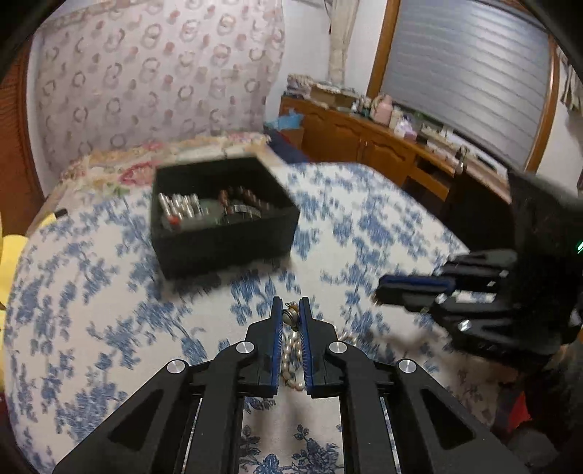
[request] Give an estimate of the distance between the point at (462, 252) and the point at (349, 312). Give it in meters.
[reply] Around 0.272 meters
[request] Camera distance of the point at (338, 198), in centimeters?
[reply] Around 33.5 centimeters
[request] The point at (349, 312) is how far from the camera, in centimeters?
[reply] Around 19.4 centimeters
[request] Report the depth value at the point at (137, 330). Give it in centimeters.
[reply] Around 14.2 centimeters
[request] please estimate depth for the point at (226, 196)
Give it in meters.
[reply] Around 0.266 meters
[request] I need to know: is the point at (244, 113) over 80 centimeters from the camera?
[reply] Yes
